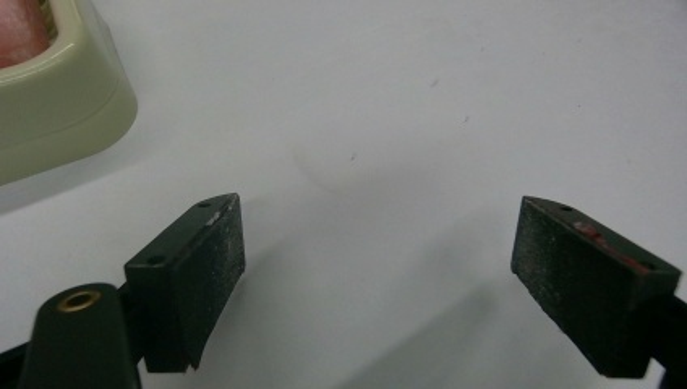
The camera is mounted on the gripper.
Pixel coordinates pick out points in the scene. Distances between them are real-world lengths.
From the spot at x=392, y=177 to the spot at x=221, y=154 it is 0.06 m.
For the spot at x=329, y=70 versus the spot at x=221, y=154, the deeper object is the spot at x=329, y=70.
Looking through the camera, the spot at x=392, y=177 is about 0.13 m away.
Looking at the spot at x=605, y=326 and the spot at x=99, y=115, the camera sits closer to the spot at x=605, y=326.
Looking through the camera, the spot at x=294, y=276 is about 0.11 m away.
